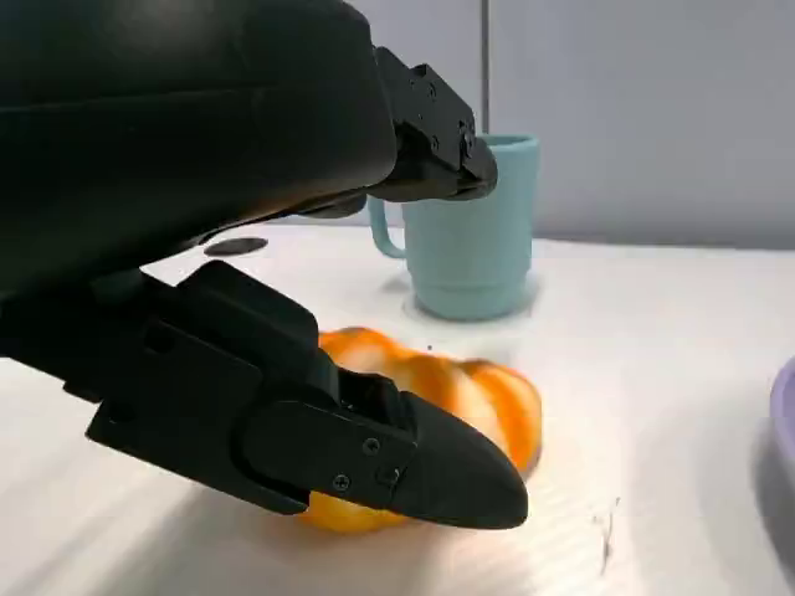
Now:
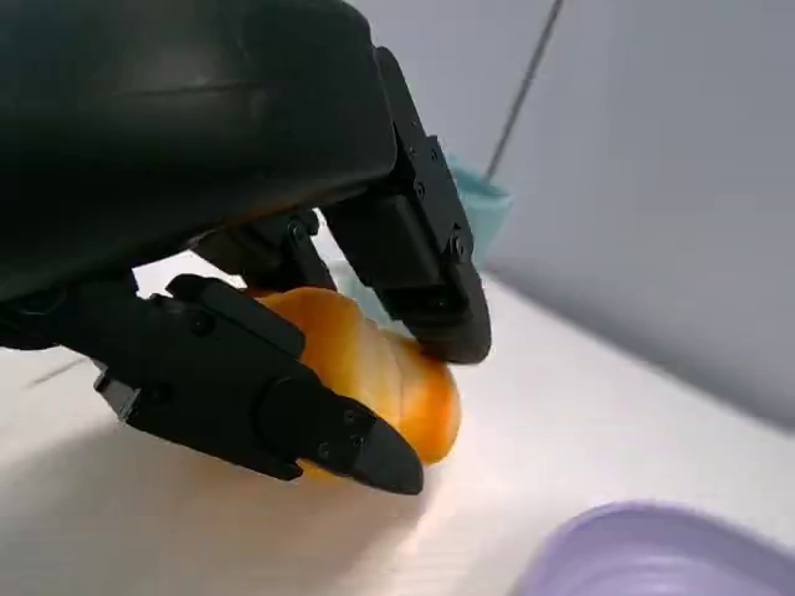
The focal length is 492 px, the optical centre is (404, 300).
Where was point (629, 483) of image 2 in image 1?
[773, 363]
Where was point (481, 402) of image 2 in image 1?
[592, 349]
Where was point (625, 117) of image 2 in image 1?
[589, 48]
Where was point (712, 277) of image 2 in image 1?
[734, 157]
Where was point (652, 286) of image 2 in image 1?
[680, 190]
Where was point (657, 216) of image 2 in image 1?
[658, 124]
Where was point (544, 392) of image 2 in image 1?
[641, 319]
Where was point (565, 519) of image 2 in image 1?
[741, 414]
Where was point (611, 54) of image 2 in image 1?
out of view
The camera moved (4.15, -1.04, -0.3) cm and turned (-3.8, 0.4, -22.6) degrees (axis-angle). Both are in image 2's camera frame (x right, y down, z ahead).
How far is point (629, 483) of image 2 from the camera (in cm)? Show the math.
Same point in image 1: (773, 363)
Lens distortion: small
Without the rotation = (773, 363) rotated by (3.8, -0.4, 22.6) degrees = (717, 464)
Shift in x = 717 − 629 = 88 px
Pixels from centre = 717 − 404 = 313 px
Depth = (focal length × move right − pixels from centre × move ahead) / shift = (492 × 4.15 − 313 × (-0.3)) / 88 = (2041.8 − (-93.9)) / 88 = 2135.7 / 88 = 24.3 cm
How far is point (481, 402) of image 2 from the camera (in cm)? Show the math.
Same point in image 1: (592, 349)
Lens distortion: small
Without the rotation = (592, 349) rotated by (3.8, -0.4, 22.6) degrees = (560, 384)
Shift in x = 560 − 481 = 79 px
Pixels from centre = 560 − 404 = 156 px
Depth = (focal length × move right − pixels from centre × move ahead) / shift = (492 × 4.15 − 156 × (-0.3)) / 79 = (2041.8 − (-46.8)) / 79 = 2088.6 / 79 = 26.4 cm
